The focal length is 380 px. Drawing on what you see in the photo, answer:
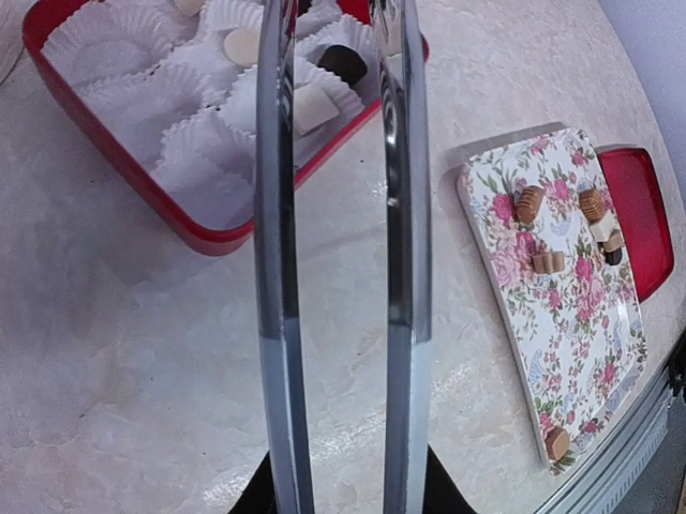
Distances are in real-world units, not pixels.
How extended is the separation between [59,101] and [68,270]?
4.02 inches

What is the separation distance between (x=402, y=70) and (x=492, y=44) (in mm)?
356

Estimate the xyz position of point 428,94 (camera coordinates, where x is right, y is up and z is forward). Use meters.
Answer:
(0.067, 0.129, 0.277)

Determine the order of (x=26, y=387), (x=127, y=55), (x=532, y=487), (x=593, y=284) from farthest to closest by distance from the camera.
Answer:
1. (x=593, y=284)
2. (x=532, y=487)
3. (x=127, y=55)
4. (x=26, y=387)

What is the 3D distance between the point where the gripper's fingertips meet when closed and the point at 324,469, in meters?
0.143

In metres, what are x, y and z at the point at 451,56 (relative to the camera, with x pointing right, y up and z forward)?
(0.095, 0.179, 0.295)

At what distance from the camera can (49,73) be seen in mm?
129

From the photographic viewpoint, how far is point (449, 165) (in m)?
0.274

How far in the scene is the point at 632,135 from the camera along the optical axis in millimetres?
424

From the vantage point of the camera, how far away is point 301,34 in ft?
0.765

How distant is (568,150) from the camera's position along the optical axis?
337 millimetres

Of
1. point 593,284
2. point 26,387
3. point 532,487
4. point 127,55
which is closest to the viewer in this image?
point 26,387

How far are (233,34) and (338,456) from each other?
273 mm

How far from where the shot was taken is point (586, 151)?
0.338m

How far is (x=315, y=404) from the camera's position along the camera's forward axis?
0.705 ft

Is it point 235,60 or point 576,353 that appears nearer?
point 235,60

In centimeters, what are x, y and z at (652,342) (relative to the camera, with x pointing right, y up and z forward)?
(41.1, -11.3, 38.0)

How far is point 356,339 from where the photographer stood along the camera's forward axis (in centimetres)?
22.9

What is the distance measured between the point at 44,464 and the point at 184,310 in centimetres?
13.5

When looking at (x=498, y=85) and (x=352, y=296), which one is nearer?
(x=352, y=296)

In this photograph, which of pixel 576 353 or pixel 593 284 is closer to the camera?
pixel 576 353

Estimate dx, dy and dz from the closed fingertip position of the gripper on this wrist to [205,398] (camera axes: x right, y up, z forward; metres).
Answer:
(-0.079, -0.028, 0.098)

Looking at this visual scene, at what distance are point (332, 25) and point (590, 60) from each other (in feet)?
1.376

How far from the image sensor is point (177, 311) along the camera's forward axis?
7.61 inches

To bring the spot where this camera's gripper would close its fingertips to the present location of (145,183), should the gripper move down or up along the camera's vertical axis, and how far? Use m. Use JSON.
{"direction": "up", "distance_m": 0.083}

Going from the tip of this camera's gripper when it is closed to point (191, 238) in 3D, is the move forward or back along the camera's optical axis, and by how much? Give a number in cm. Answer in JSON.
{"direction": "forward", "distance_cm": 7.5}

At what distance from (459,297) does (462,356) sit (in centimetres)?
4.3
